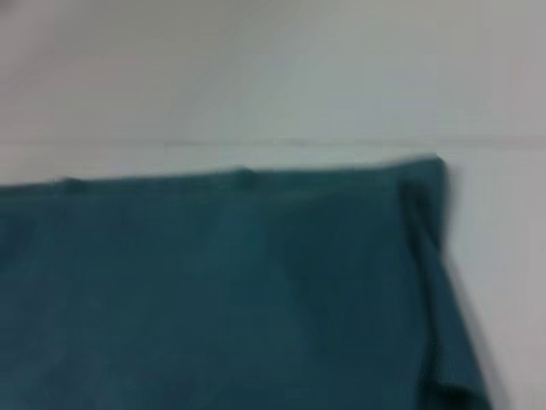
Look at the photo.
Question: Which is nearer to the camera, would you say: the table at (495, 222) or the point at (478, 355)?
Answer: In the comparison between the table at (495, 222) and the point at (478, 355), the closer to the camera is the point at (478, 355).

Question: Is the point at (149, 108) or the point at (196, 348) the nearer one?
Answer: From the camera's viewpoint, the closer of the point at (149, 108) and the point at (196, 348) is the point at (196, 348).

Question: How far apart, point to point, are the point at (478, 355) and the table at (495, 222)? Roughly is fine.
Answer: The distance from the point at (478, 355) to the table at (495, 222) is 9 centimeters.

